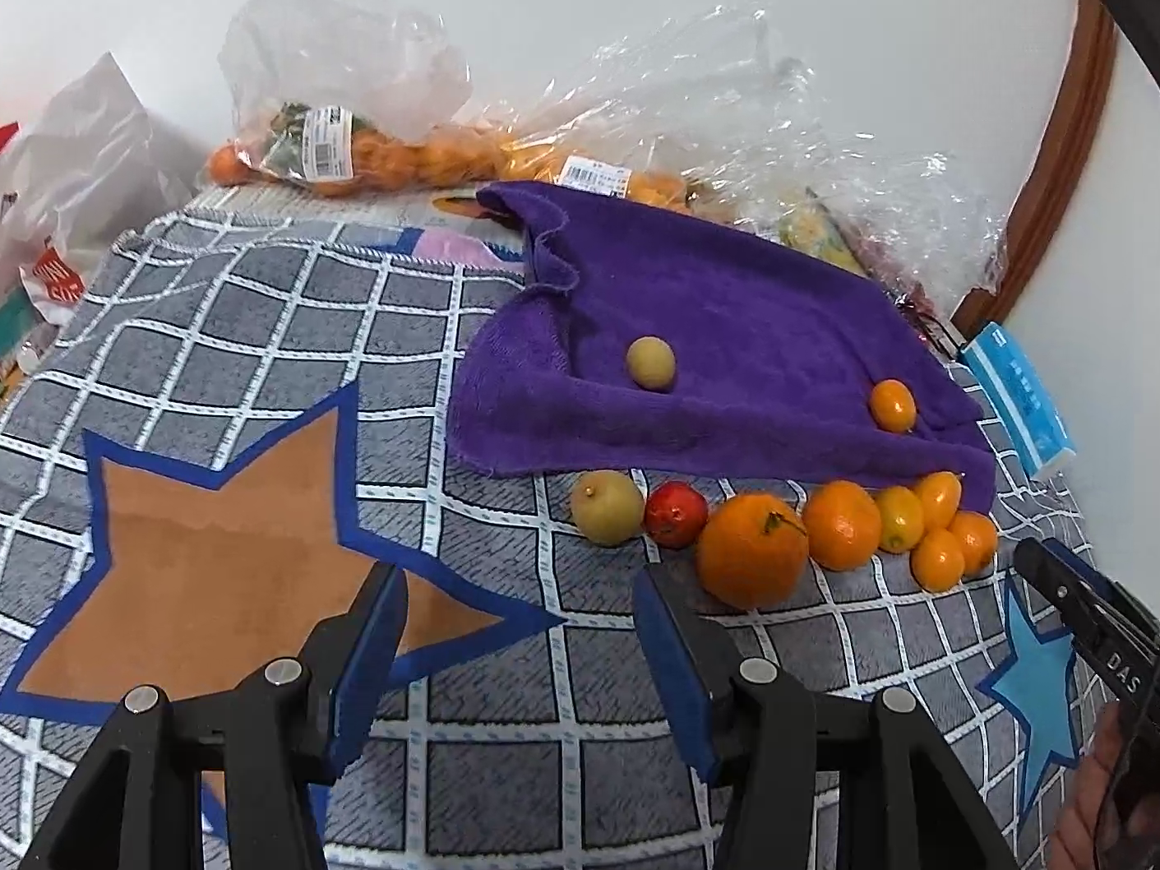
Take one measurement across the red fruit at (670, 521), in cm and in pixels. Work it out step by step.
Actual span ≈ 2.5 cm
Edges: (659, 545), (689, 485)
Apparent span = √((689 - 659)² + (545 - 485)²) = 67 px
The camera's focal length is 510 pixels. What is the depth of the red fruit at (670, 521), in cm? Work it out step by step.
Depth = focal length × actual span / apparent span = 510 × 2.5 / 67 = 19.0 cm
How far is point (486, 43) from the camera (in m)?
0.344
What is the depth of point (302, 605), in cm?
14.1
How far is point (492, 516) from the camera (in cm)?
17.7
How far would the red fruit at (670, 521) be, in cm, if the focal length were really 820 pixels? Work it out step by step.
Depth = focal length × actual span / apparent span = 820 × 2.5 / 67 = 30.6 cm
